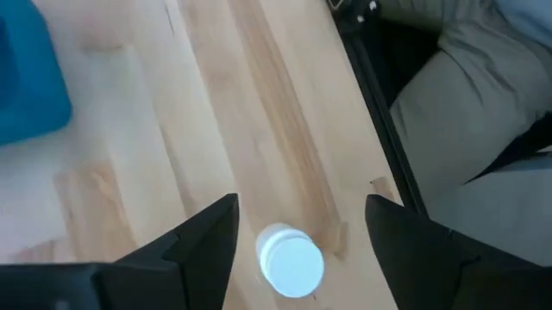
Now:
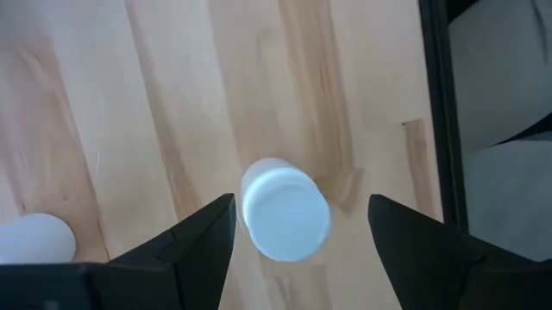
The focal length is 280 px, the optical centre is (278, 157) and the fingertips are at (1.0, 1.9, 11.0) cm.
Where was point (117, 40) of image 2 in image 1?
[156, 154]
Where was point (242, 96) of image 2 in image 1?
[248, 180]
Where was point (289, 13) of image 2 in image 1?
[274, 117]
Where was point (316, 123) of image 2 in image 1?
[305, 190]
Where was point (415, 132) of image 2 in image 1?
[381, 187]
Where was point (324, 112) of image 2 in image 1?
[310, 182]
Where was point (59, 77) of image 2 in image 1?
[116, 187]
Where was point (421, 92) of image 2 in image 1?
[379, 156]
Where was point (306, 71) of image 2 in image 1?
[292, 155]
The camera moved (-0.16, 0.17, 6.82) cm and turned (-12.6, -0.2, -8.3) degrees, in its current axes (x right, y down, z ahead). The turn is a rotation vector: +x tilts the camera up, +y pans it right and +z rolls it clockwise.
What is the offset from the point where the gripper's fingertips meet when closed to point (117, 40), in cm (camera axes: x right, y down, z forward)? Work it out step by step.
Match in image 1: (156, 154)
Lens distortion: small
Without the rotation = (156, 154) rotated by (12.6, 0.2, 8.3) degrees = (159, 73)
Shift in x = 159 − 117 = 42 px
Pixels from centre = 159 − 278 = -119 px
Depth = (focal length × move right − pixels from centre × move ahead) / shift = (280 × (-0.16) − (-119) × 6.82) / 42 = (-44.8 − (-811.58)) / 42 = 766.78 / 42 = 18.3 cm
Right of the camera = (x − centre x) × depth / focal length = (117 − 278) × 18.3 / 280 = -10.5 cm
Down from the camera = (y − centre y) × depth / focal length = (40 − 157) × 18.3 / 280 = -7.6 cm
Offset = (right, down, depth) − fingertips = (-10.5, -7.6, 18.3) − (1.0, 1.9, 11.0) = (-11.5, -9.5, 7.3) cm
Between the fingers? no
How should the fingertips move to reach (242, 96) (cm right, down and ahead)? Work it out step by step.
Match in image 1: (248, 180)
Lens distortion: small
Without the rotation = (248, 180) rotated by (12.6, 0.2, 8.3) degrees = (250, 114)
Shift in y = 114 − 96 = 18 px
Pixels from centre = 114 − 157 = -43 px
Depth = (focal length × move down − pixels from centre × move ahead) / shift = (280 × 0.17 − (-43) × 6.82) / 18 = (47.6 − (-293.26)) / 18 = 340.86 / 18 = 18.9 cm
Right of the camera = (x − centre x) × depth / focal length = (242 − 278) × 18.9 / 280 = -2.4 cm
Down from the camera = (y − centre y) × depth / focal length = (96 − 157) × 18.9 / 280 = -4.1 cm
Offset = (right, down, depth) − fingertips = (-2.4, -4.1, 18.9) − (1.0, 1.9, 11.0) = (-3.4, -6.0, 7.9) cm
Between the fingers? no
